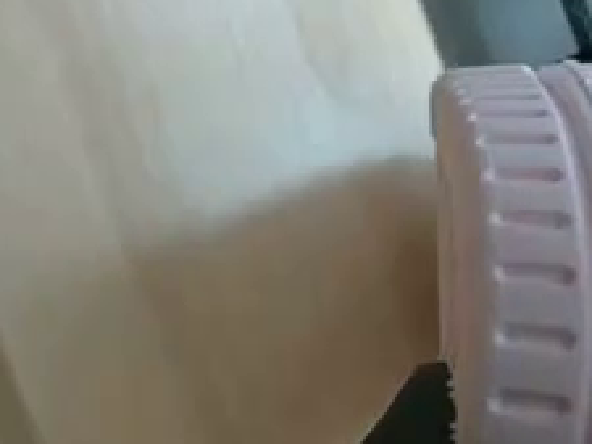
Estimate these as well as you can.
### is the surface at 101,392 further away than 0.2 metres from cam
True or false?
False

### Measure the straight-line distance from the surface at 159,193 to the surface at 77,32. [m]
Around 0.036 metres

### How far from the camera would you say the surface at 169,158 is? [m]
Around 0.190 metres

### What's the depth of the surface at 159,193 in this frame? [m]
Around 0.185 metres

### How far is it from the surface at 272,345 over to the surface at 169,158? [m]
Around 0.047 metres

